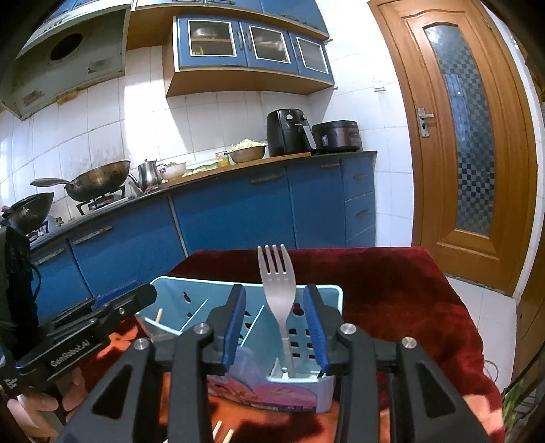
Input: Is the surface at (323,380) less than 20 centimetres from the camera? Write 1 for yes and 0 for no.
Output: 1
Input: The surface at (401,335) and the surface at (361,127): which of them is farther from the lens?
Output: surface at (361,127)
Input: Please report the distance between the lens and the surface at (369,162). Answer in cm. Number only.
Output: 118.8
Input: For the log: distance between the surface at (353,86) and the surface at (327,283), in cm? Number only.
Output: 141.0
